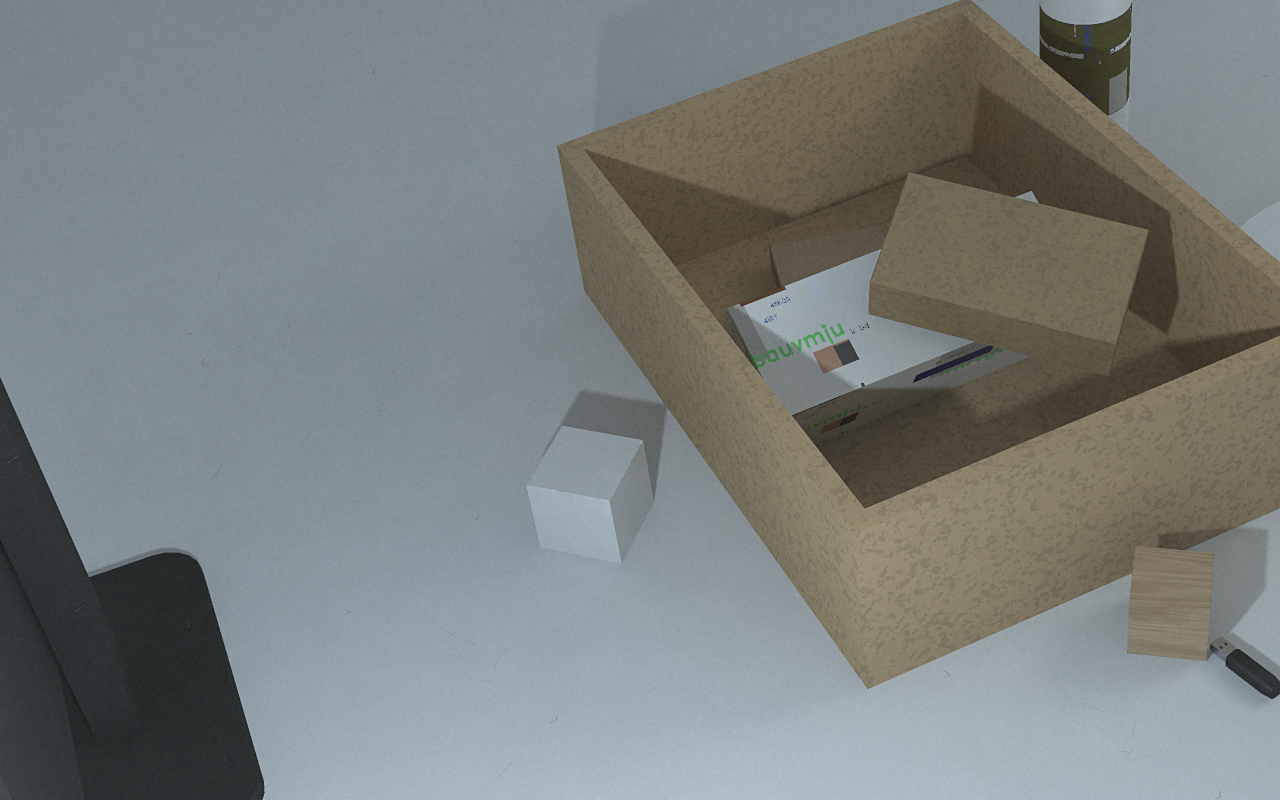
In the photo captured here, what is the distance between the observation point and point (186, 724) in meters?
1.157

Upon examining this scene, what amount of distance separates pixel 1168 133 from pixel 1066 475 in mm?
457

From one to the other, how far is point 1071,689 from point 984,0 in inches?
27.03

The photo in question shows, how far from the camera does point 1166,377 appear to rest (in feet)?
4.172

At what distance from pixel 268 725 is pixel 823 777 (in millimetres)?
311

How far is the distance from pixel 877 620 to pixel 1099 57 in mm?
481

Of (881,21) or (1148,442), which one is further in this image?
(881,21)

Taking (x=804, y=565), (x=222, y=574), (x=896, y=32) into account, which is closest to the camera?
(x=804, y=565)

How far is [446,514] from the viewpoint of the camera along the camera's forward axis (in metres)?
1.268

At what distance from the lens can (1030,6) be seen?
1.600 meters

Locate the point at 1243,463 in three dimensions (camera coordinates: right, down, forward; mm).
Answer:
(330, 35, 1145)

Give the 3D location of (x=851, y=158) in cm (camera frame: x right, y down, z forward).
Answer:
(14.4, -16.4, 142.3)

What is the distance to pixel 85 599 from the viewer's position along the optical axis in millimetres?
1092

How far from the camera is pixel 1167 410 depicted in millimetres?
1091

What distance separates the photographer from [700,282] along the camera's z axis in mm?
1398

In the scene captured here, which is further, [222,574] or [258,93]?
[258,93]

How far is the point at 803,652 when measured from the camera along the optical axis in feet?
3.775

